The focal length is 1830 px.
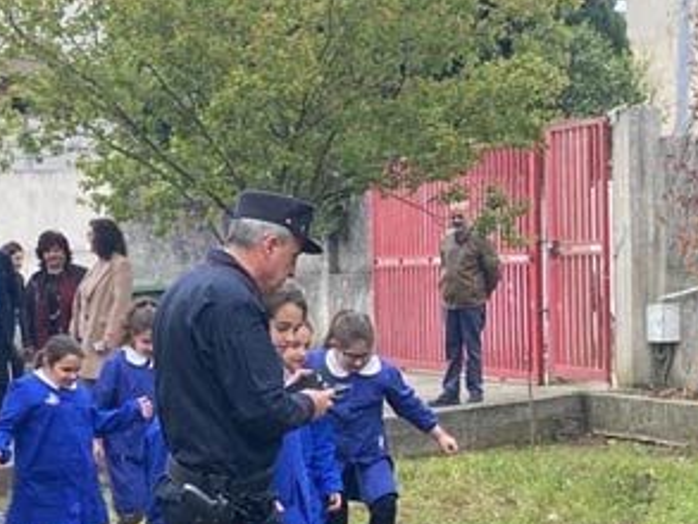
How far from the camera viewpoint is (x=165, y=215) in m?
13.9

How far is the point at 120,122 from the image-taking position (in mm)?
12731

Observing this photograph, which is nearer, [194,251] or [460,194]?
[460,194]

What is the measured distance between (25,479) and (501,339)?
8505 millimetres

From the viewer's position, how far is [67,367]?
28.6ft

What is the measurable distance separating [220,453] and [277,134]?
712 centimetres

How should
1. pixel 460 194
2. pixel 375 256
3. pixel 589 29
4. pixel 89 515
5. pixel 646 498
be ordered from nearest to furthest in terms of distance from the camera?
pixel 89 515, pixel 646 498, pixel 460 194, pixel 375 256, pixel 589 29

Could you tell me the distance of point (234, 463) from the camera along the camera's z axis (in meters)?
5.32

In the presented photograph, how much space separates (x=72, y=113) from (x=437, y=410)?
3.74 m

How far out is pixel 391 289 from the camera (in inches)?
741

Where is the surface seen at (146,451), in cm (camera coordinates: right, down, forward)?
(-99, 92, 888)

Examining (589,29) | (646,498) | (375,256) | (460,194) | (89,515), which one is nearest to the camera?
(89,515)

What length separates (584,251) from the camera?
15343 mm

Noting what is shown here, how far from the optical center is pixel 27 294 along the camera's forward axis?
13.9 m

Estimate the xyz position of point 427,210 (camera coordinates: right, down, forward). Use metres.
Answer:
(0.74, -0.48, 17.36)

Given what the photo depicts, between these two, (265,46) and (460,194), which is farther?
(460,194)

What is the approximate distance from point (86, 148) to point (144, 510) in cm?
540

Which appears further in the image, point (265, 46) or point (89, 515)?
point (265, 46)

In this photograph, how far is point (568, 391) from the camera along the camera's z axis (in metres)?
14.8

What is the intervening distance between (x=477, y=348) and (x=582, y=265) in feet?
4.18

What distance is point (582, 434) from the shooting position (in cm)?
1464

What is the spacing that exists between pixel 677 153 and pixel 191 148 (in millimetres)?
4325

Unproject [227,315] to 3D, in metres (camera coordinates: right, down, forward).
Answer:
(-0.35, 0.15, 5.28)
